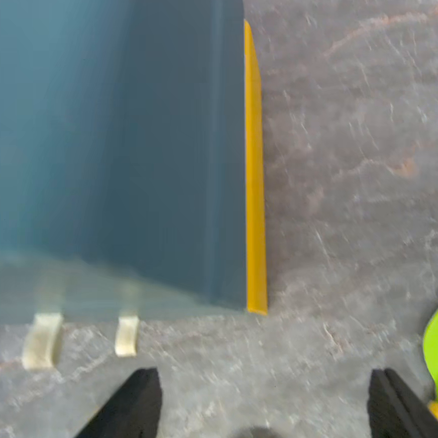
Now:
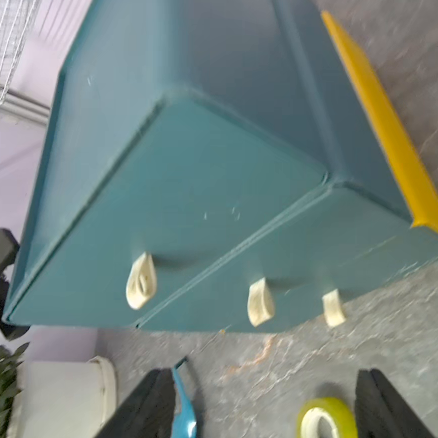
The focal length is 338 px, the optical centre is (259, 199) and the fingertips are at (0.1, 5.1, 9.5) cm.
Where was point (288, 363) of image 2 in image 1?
[81, 359]
